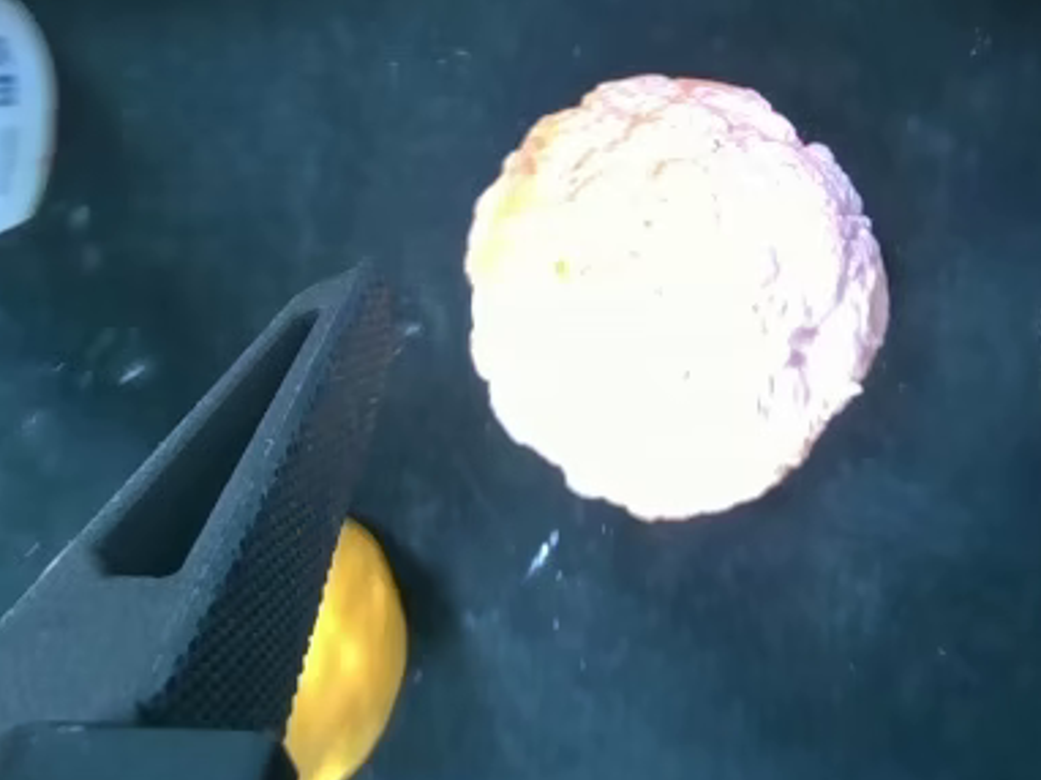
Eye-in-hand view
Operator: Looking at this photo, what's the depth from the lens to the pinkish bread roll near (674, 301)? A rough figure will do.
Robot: 13 cm
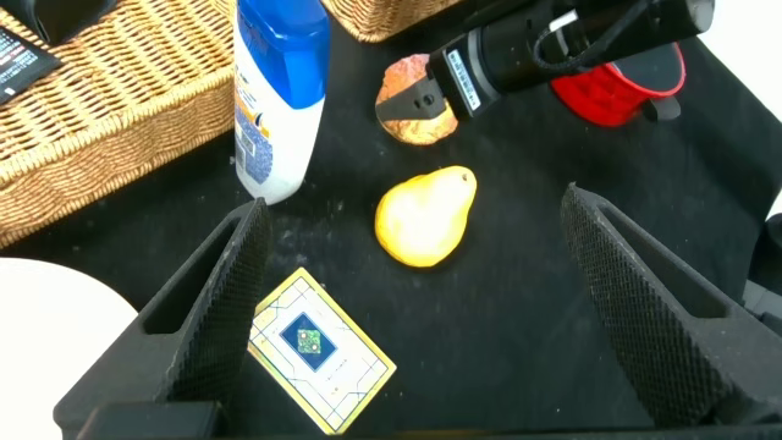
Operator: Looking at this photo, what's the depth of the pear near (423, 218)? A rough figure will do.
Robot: 28 cm
